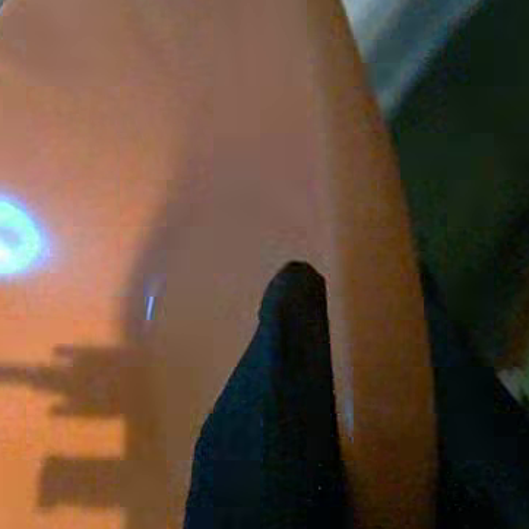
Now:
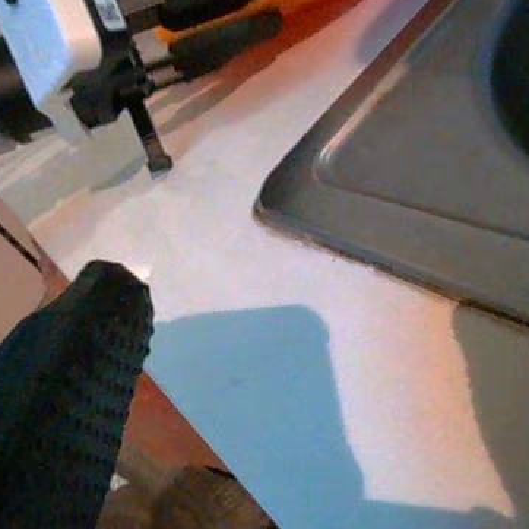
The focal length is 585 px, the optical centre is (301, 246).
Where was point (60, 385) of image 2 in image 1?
on the gripper
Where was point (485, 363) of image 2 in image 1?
out of view
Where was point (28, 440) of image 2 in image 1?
on the gripper
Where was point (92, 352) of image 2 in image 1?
on the gripper
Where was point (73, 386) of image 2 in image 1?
on the gripper
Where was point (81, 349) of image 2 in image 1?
on the gripper
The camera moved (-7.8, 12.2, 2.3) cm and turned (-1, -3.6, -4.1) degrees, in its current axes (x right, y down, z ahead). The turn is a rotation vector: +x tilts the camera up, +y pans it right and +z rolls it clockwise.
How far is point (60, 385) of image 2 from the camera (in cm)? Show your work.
Same point in image 1: it moves with the camera, so can't triangulate
Depth ≈ 6.9 cm
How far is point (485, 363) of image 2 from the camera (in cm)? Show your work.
Same point in image 1: out of view, so can't triangulate
Depth ≈ 13.5 cm
